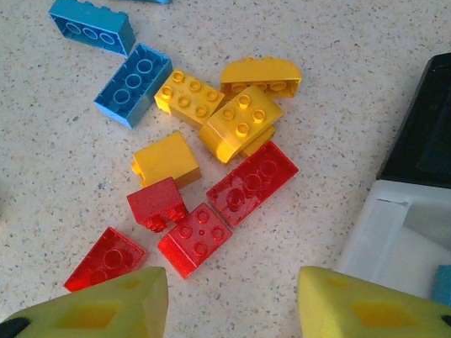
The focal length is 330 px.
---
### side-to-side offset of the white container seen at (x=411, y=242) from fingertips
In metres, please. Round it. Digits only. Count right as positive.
0.14

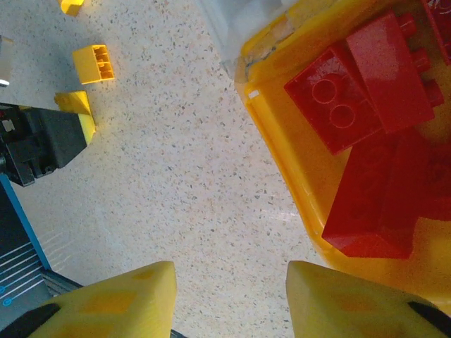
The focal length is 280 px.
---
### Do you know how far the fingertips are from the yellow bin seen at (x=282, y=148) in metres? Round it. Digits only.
0.08

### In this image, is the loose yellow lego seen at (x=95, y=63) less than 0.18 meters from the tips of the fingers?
No

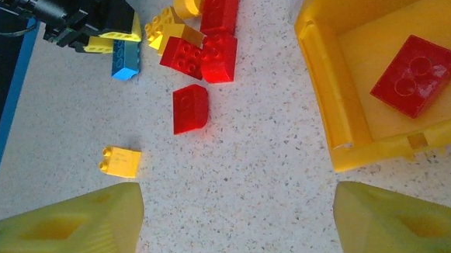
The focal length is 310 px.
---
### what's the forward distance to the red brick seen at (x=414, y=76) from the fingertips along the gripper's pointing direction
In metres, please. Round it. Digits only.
0.11

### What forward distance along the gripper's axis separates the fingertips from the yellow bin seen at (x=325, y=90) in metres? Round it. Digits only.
0.12

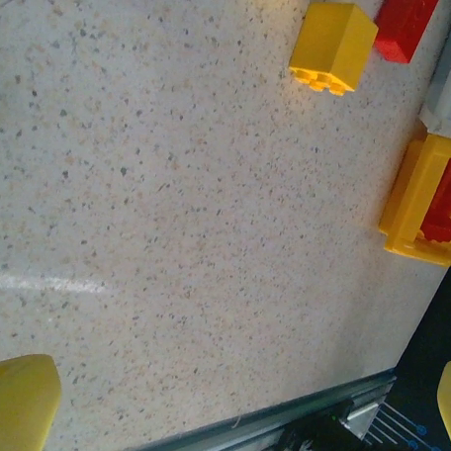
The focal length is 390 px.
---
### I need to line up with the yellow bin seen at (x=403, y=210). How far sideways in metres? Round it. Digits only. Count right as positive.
0.15

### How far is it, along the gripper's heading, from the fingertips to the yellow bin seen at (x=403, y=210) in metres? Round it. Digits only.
0.29

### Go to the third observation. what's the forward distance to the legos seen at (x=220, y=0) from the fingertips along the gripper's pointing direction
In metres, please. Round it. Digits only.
0.26

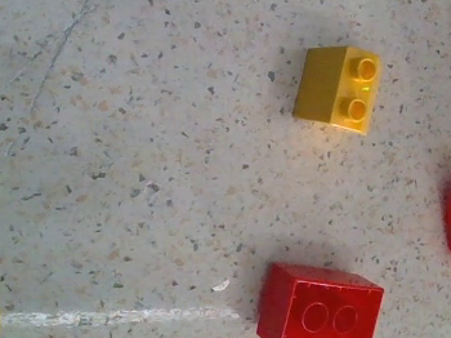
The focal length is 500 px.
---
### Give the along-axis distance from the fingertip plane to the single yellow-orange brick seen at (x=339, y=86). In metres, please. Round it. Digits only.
0.11

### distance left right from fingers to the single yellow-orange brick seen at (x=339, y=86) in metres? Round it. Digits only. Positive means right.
0.04

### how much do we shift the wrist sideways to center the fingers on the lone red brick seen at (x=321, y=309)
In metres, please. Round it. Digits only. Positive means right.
0.03

